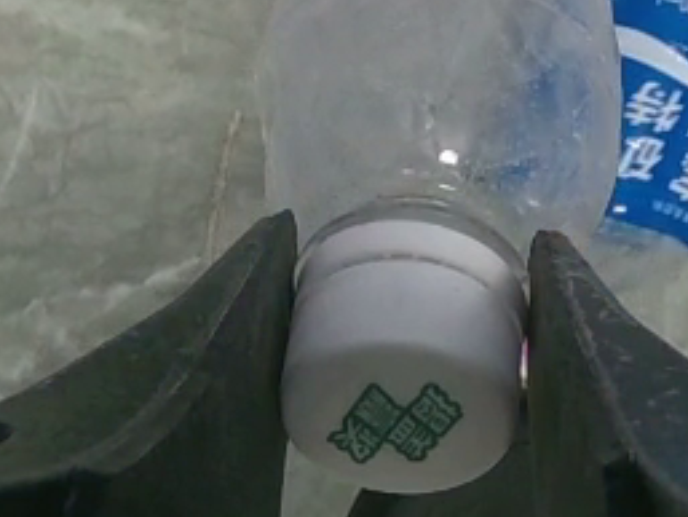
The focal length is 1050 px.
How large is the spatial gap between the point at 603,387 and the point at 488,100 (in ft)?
0.26

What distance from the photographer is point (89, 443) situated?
0.257 feet

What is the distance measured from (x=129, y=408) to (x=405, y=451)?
0.182ft

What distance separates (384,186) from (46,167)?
0.14m

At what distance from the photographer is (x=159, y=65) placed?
10.97 inches

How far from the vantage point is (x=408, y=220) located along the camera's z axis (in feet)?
0.45

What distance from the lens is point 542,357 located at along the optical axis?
12.0 centimetres

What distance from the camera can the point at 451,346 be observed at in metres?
0.13

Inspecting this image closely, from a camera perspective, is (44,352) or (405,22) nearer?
(405,22)

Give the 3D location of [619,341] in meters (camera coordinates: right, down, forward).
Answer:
(0.026, 0.008, 0.100)

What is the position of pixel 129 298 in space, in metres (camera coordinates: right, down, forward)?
(-0.054, 0.009, 0.279)

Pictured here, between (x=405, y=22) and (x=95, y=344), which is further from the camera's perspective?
(x=95, y=344)

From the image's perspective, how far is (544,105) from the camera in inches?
6.44

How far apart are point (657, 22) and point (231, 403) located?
0.22 m

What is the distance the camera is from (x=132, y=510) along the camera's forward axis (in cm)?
7.5

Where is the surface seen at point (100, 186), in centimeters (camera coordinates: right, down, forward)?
(-6.1, -1.9, 27.5)

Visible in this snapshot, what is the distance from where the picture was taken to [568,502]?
0.307ft

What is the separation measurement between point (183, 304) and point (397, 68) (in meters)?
0.06

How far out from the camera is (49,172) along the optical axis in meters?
0.27

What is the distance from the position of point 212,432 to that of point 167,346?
0.01 metres
